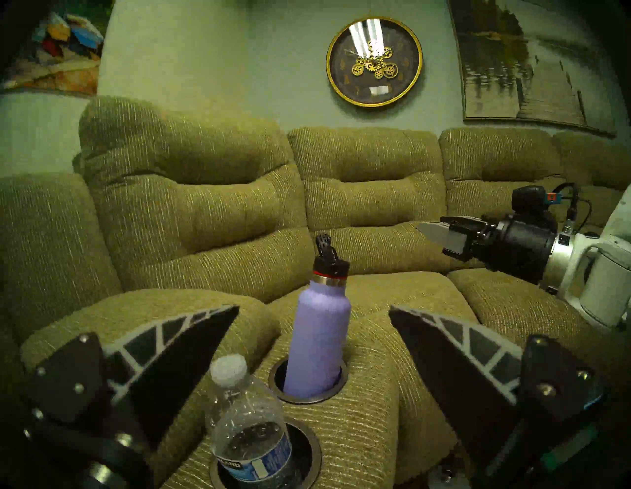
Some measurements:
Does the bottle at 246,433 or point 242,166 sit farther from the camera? point 242,166
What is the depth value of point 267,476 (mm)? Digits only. 140
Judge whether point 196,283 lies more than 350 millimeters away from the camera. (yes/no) Yes
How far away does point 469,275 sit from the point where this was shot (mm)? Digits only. 863
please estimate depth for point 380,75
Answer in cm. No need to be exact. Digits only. 136
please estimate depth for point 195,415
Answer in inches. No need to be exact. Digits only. 9
